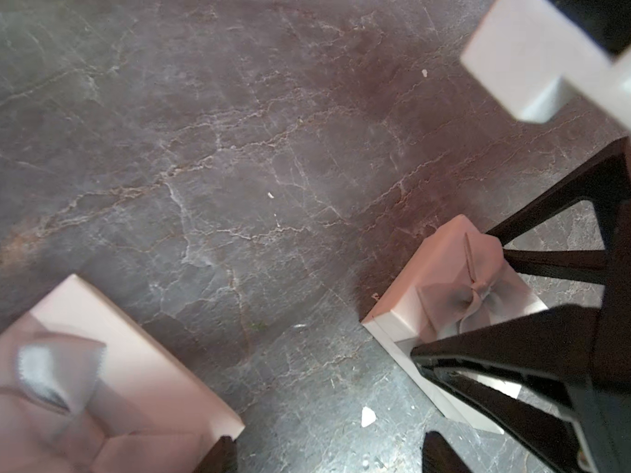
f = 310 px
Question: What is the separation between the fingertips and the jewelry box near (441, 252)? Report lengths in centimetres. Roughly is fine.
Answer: 10 cm

